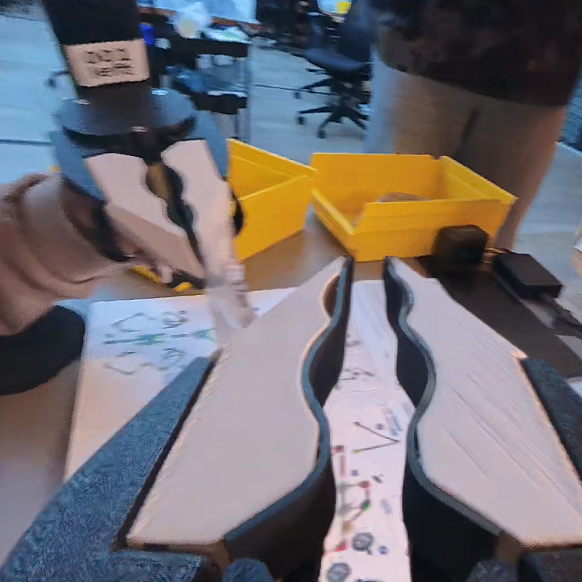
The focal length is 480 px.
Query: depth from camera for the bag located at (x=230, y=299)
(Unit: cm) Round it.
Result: About 23 centimetres
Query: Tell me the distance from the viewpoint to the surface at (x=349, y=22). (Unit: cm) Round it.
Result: About 386 centimetres
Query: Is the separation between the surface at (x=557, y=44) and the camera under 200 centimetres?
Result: Yes
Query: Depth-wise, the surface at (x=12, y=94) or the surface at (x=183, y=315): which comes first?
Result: The surface at (x=183, y=315)
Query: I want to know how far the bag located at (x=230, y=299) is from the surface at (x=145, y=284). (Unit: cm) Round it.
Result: About 43 centimetres
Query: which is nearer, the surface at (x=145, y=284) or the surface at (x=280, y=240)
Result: The surface at (x=145, y=284)
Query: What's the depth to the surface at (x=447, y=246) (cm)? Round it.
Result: About 71 centimetres
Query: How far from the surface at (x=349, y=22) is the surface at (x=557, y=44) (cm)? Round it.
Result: About 350 centimetres
